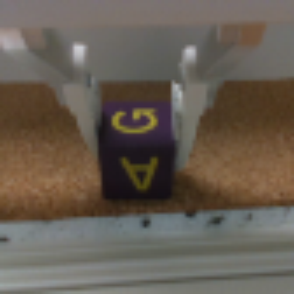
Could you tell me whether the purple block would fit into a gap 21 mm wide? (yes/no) no
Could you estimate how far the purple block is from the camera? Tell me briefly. The camera depth at the purple block is 162 mm.
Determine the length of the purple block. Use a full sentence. The physical length of the purple block comes to roughly 47 mm.
